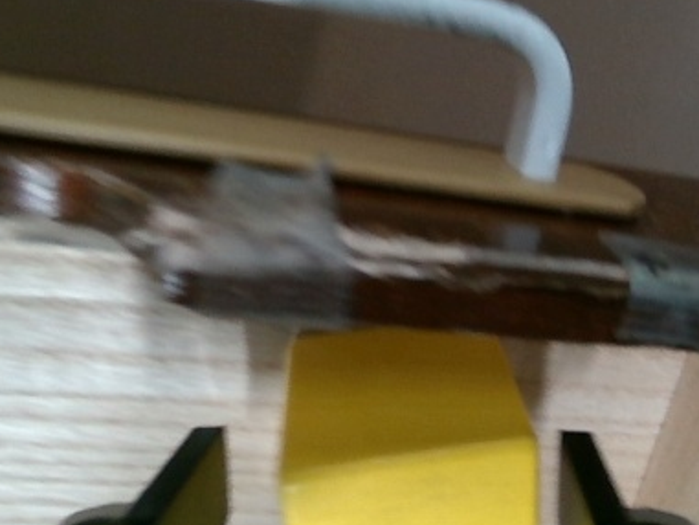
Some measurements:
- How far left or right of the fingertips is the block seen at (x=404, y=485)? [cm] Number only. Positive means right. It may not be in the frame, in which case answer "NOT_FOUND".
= 0.3
